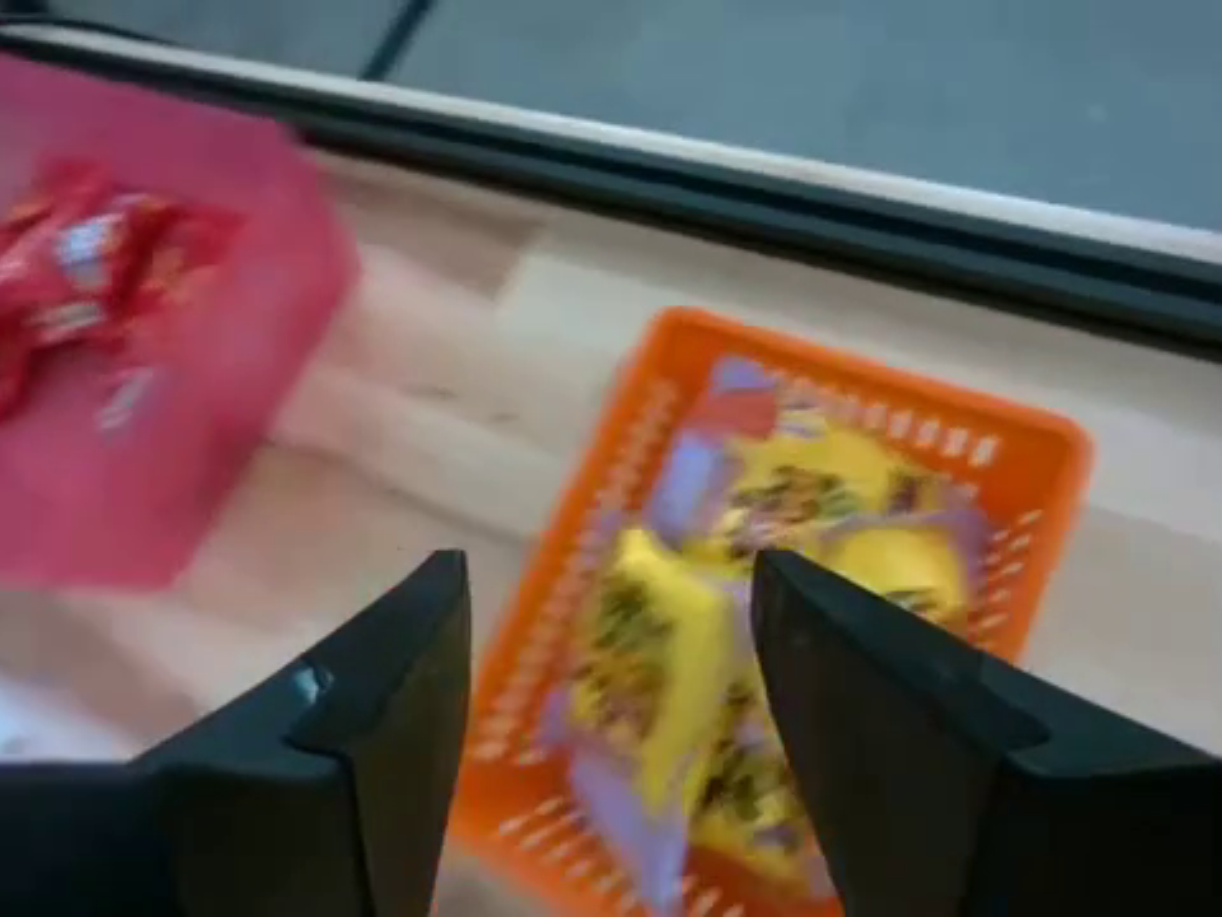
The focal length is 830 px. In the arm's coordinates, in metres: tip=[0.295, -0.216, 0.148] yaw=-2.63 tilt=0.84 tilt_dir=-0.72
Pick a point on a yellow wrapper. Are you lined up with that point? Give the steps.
Yellow wrapper: pixel (658, 622)
Where the gripper would land if lowered straight down: (734, 683)
Offset right in the picture ≈ -0.018 m
Offset up in the picture ≈ 0.016 m
Picture right, in the arm's axes = (cos(yaw), sin(yaw)) = (cos(-2.63), sin(-2.63)) = (-0.872, -0.490)
Picture up, in the arm's axes = (-sin(yaw), cos(yaw)) = (0.490, -0.872)
Move = offset right × picture right + offset up × picture up = -0.018 × (-0.872, -0.490) + 0.016 × (0.490, -0.872) = (0.024, -0.005) m
Target = tip + move = (0.295, -0.216) + (0.024, -0.005) = (0.319, -0.221) m
Distance to move = √(0.024² + (-0.005)²) = 0.025 m
Lined up (within 0.02 m)? 0.025 ≥ 0.02, so no
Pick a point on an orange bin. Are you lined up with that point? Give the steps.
Orange bin: pixel (1009, 449)
Where the gripper would land if lowered straight down: (734, 683)
Offset right in the picture ≈ 0.068 m
Offset up in the picture ≈ 0.055 m
Picture right, in the arm's axes = (cos(yaw), sin(yaw)) = (cos(-2.63), sin(-2.63)) = (-0.872, -0.490)
Picture up, in the arm's axes = (-sin(yaw), cos(yaw)) = (0.490, -0.872)
Move = offset right × picture right + offset up × picture up = 0.068 × (-0.872, -0.490) + 0.055 × (0.490, -0.872) = (-0.032, -0.081) m
Target = tip + move = (0.295, -0.216) + (-0.032, -0.081) = (0.263, -0.297) m
Distance to move = √((-0.032)² + (-0.081)²) = 0.087 m
Lined up (within 0.02 m)? 0.087 ≥ 0.02, so no
